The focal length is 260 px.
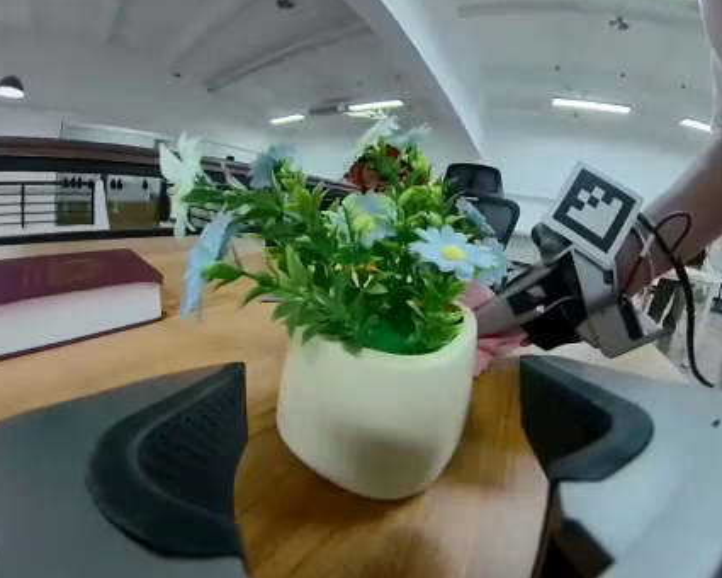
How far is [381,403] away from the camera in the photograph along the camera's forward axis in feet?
0.347

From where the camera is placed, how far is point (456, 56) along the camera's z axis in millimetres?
2067

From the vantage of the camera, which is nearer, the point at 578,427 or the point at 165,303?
the point at 578,427

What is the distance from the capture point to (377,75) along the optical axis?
3.513 meters

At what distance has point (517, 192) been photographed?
4.138 m

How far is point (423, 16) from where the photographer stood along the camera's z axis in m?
1.301

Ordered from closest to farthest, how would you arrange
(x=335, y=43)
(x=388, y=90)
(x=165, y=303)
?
(x=165, y=303) → (x=335, y=43) → (x=388, y=90)

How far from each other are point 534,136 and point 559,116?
0.625 meters

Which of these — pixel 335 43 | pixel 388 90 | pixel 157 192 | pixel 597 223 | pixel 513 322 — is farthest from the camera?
pixel 157 192

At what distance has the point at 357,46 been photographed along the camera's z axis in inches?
109.41

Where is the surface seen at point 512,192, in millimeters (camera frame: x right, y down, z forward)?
(2917, -1785, 4180)

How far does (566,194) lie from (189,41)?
18.440 feet

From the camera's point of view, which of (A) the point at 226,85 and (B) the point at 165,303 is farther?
(A) the point at 226,85

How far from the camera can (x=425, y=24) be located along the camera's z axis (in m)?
1.351

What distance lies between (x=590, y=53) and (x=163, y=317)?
4.580 m

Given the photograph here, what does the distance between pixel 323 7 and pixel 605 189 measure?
4.030 m

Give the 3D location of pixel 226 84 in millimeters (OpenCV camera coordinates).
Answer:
(-3049, -4198, 4151)

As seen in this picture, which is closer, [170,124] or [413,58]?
[413,58]

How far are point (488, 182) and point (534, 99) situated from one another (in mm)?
4133

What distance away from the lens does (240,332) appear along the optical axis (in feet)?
0.844

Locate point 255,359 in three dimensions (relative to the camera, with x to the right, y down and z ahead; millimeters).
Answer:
(-91, 62, 220)

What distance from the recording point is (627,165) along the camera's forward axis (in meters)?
2.707

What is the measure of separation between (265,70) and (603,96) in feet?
19.830
